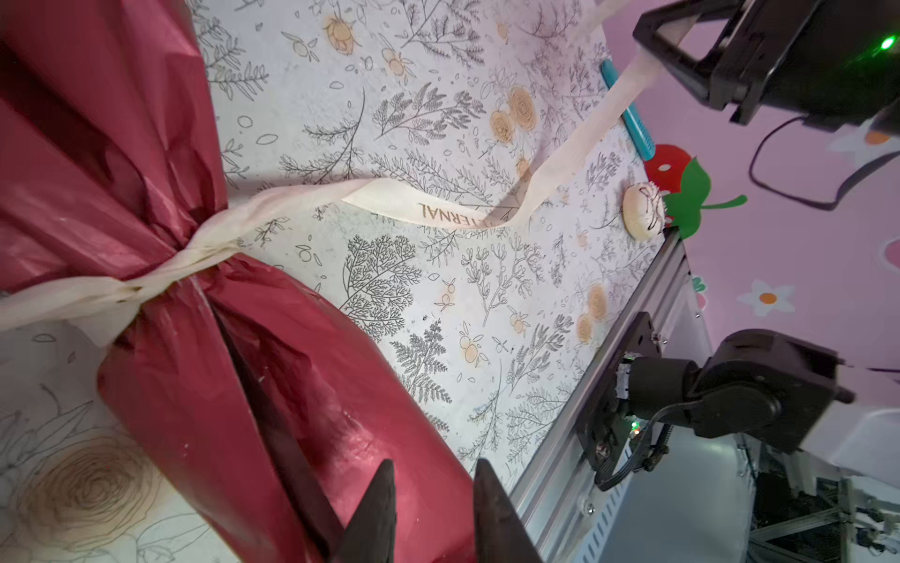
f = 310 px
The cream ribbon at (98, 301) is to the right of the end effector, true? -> No
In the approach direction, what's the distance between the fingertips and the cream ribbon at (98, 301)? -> 2.1 centimeters more.
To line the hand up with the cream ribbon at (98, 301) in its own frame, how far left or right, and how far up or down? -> It's 9.8 centimeters left and 4.5 centimeters up.
